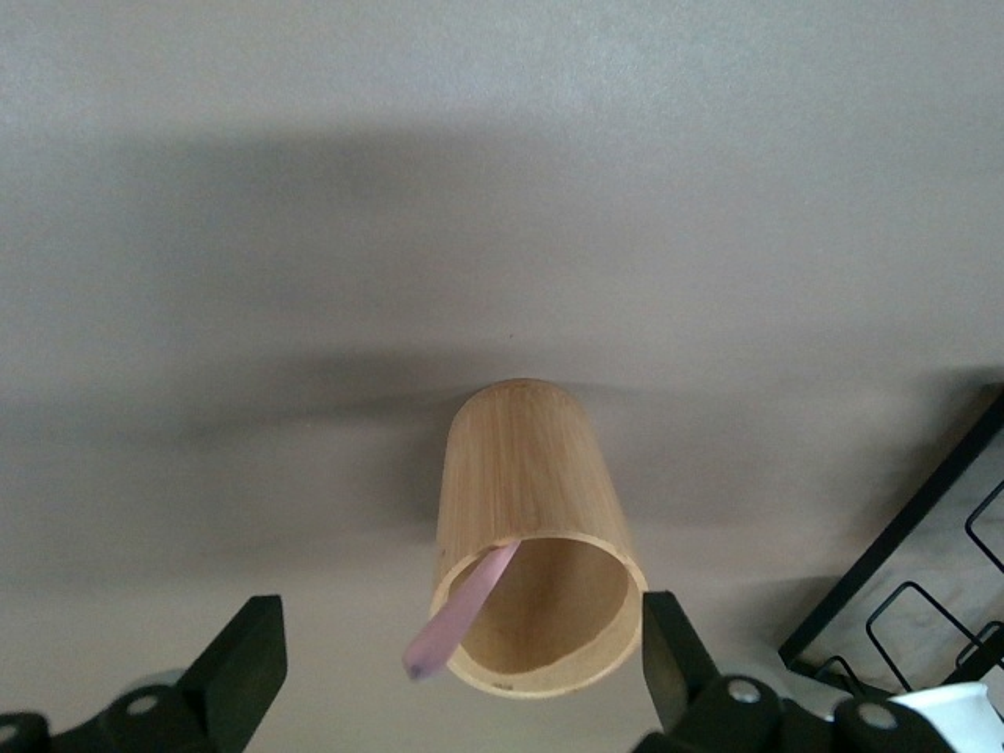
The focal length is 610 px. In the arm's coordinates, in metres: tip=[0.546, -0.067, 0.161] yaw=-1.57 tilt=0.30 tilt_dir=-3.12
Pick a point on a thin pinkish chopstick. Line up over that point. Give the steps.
Thin pinkish chopstick: at (458, 614)
Spot straight below the gripper: (465, 599)
Offset right in the picture ~ -0.001 m
Offset up in the picture ~ 0.007 m (measured parallel to the ground, though from here the point appears below the landing spot)
Picture right, in the arm's axes = (cos(yaw), sin(yaw)) = (cos(-1.57), sin(-1.57)) = (0.001, -1.000)
Picture up, in the arm's axes = (-sin(yaw), cos(yaw)) = (1.000, 0.001)
Move = offset right * picture right + offset up * picture up = -0.001 * (0.001, -1.000) + 0.007 * (1.000, 0.001) = (0.007, 0.001) m
New position = tip + move = (0.546, -0.067) + (0.007, 0.001) = (0.553, -0.066) m
Length of the move = sqrt(0.007**2 + 0.001**2) = 0.007 m
Already lined up (within 0.02 m)? 0.007 < 0.02, so yes
